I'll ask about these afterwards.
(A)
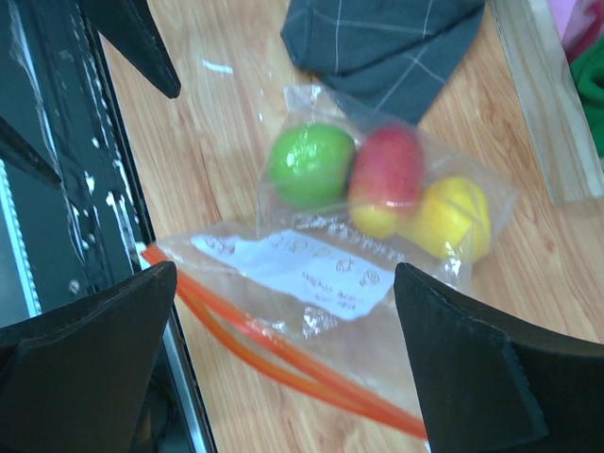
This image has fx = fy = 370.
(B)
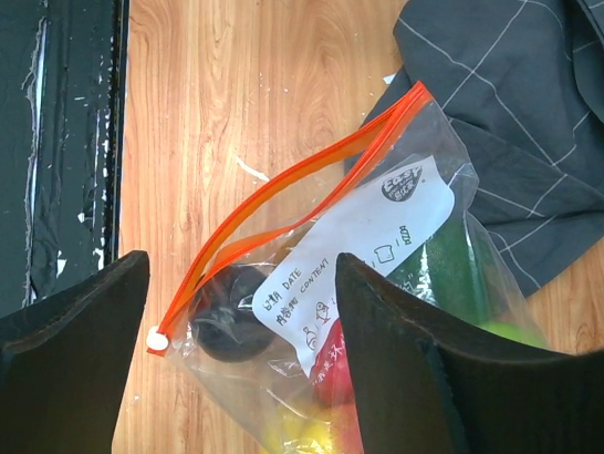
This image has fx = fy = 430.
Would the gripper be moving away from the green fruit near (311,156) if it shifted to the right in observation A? no
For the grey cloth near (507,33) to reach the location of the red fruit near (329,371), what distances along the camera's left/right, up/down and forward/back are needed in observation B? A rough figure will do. left 14 centimetres / down 21 centimetres / back 8 centimetres
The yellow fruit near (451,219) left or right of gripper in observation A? right
